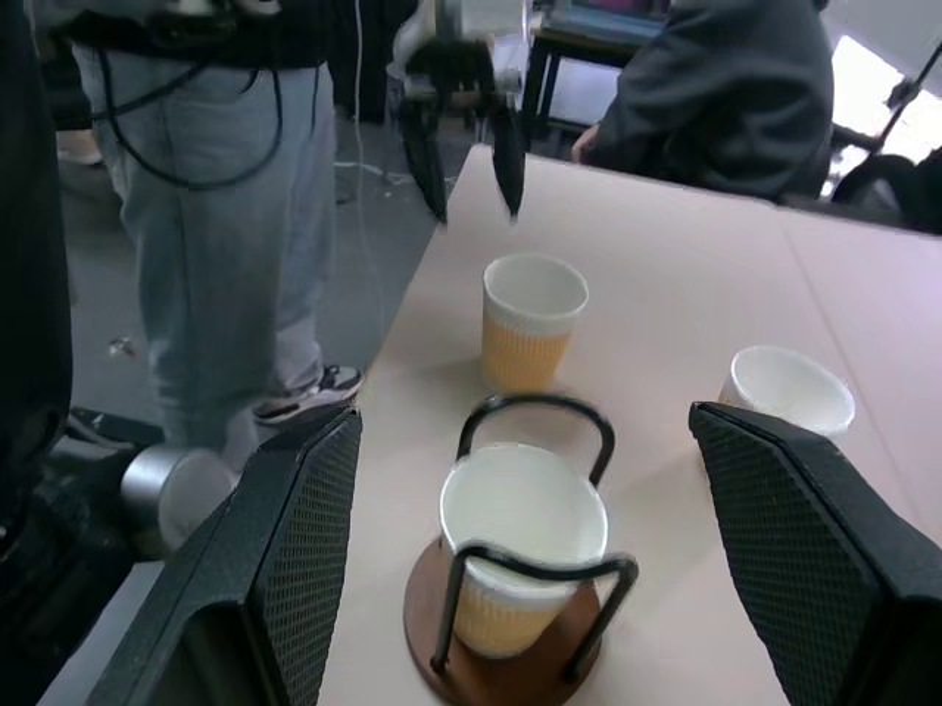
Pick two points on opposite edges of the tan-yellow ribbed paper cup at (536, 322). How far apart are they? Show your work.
Real size ≈ 6.0 cm
Edge pixels: (484, 322), (576, 322)
Size in pixels = 576 − 484 = 92 px
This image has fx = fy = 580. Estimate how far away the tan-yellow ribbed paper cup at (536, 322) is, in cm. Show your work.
Distance from the camera = focal length × real size / size in pixels = 580 × 6.0 / 92 = 37.8 cm
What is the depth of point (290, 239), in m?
0.820
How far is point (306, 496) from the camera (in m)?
0.074
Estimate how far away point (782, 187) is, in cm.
111.4
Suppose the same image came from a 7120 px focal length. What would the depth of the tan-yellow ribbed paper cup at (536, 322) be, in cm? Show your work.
Distance from the camera = focal length × real size / size in pixels = 7120 × 6.0 / 92 = 464.3 cm
